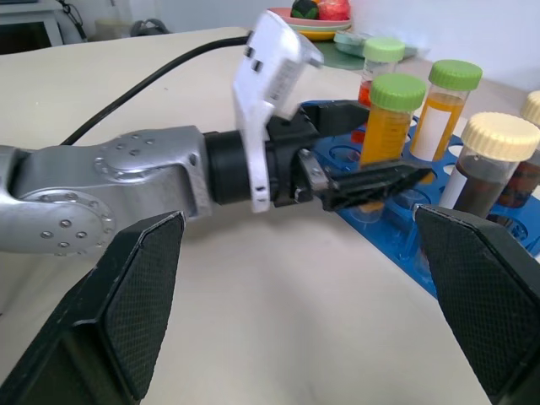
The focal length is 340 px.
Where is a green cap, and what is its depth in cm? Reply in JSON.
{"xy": [452, 75], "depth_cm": 23.9}
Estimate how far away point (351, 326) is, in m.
0.207
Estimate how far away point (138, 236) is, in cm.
7.4
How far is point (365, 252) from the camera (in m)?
0.257
